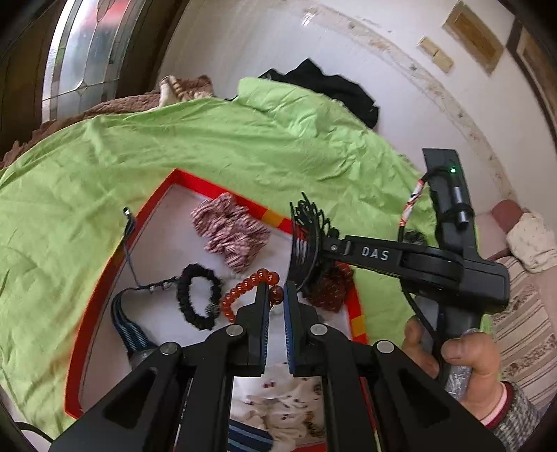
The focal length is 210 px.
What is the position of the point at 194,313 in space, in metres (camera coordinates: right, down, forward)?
(-0.060, 0.059, 0.140)

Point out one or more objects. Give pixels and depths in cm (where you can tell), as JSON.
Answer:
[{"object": "black elastic hair band", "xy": [198, 296]}, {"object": "black garment", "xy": [331, 85], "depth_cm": 56.3}]

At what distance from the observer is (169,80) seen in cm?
40.2

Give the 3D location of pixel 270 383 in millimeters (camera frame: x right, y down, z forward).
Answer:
(-4, 102, 119)

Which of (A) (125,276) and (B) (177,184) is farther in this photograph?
(B) (177,184)

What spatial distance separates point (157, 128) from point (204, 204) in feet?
0.80

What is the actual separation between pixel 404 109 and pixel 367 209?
0.54 metres

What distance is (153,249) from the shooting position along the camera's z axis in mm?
179

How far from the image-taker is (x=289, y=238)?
0.30 m

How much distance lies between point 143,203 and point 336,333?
227mm

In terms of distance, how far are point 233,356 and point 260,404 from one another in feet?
0.30

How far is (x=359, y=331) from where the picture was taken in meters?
0.22

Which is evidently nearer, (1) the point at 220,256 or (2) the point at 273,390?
(2) the point at 273,390

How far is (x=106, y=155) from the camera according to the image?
0.664 feet

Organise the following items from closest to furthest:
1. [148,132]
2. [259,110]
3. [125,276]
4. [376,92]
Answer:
1. [125,276]
2. [148,132]
3. [259,110]
4. [376,92]

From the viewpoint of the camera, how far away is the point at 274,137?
1.449ft

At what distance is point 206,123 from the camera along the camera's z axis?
1.305 ft

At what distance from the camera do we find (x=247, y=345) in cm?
7.1
